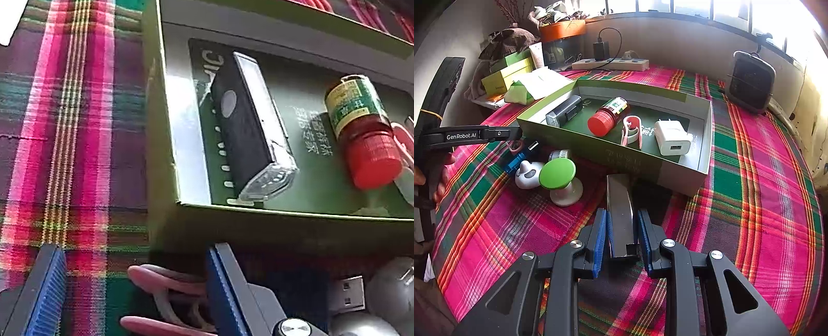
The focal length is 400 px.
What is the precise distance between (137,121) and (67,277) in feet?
0.263

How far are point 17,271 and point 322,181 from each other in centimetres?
14.7

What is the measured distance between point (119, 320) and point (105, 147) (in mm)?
74

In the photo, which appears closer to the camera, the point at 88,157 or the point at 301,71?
the point at 88,157

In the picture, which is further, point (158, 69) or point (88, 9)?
point (88, 9)

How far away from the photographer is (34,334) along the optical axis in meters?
0.076

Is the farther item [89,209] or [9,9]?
[9,9]

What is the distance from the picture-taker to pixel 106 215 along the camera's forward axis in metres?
0.148

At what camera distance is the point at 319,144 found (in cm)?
21.1

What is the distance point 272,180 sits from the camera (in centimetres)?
15.9

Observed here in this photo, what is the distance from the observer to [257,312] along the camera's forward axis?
8.9 cm

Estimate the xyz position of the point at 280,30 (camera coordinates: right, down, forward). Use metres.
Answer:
(0.050, -0.087, 0.241)

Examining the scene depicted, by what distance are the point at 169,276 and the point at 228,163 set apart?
6.7cm

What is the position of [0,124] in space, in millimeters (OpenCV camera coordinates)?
(-89, -19, 153)

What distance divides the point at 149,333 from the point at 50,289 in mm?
38

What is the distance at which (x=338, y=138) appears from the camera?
0.676ft

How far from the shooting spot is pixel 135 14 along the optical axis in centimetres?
22.4

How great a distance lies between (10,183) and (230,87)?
0.107 m

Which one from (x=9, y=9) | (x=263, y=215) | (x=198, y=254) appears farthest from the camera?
(x=9, y=9)

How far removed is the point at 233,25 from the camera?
0.768 ft

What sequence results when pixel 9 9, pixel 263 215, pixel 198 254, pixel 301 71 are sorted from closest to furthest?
pixel 263 215 → pixel 198 254 → pixel 9 9 → pixel 301 71

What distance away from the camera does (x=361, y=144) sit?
0.189 metres

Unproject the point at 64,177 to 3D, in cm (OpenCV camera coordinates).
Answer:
(-5.7, 0.4, 15.1)
